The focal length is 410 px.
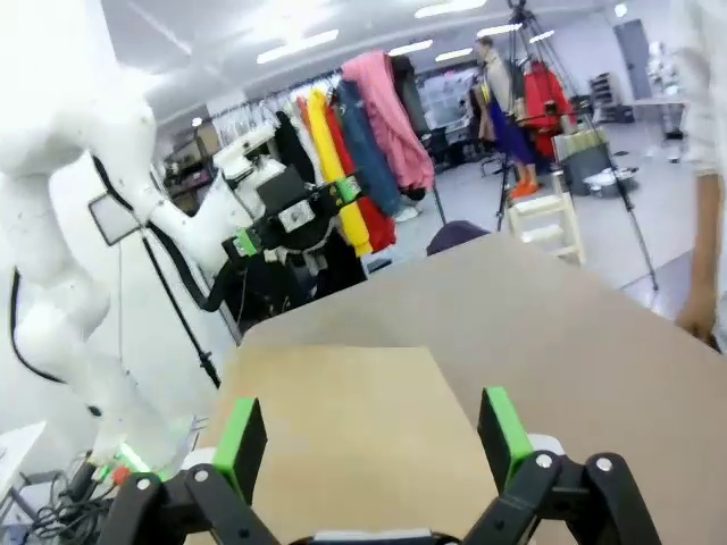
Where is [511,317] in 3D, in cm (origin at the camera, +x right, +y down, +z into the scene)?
(20.3, 5.1, 54.2)

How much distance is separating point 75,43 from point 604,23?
5.321 metres

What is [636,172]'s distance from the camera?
10.490 ft

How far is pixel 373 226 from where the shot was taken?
1794mm

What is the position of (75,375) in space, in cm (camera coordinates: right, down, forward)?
(-49.3, 16.2, 57.0)

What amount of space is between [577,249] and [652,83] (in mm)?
2966

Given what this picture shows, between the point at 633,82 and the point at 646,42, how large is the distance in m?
0.593

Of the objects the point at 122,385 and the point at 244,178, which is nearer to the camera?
the point at 244,178

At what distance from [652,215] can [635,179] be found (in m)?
0.955

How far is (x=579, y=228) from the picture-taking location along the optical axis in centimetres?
263.4

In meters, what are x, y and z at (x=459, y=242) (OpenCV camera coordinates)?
(0.307, -0.123, 1.301)

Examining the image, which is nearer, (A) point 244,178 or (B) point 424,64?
(A) point 244,178

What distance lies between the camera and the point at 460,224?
4.417 feet

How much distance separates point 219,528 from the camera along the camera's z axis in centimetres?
8.1

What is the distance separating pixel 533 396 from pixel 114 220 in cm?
91.9

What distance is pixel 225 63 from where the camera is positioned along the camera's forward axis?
4.116m

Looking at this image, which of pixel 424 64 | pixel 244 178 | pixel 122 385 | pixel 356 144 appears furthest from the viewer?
pixel 424 64

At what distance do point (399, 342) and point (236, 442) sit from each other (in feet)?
1.604

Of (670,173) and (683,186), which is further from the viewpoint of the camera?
(670,173)

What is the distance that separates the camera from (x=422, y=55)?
6180 millimetres

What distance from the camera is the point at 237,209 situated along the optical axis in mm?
461

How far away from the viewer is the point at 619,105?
409.0 cm

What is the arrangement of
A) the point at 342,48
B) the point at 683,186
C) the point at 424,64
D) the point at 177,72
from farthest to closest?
the point at 424,64 > the point at 342,48 > the point at 177,72 > the point at 683,186
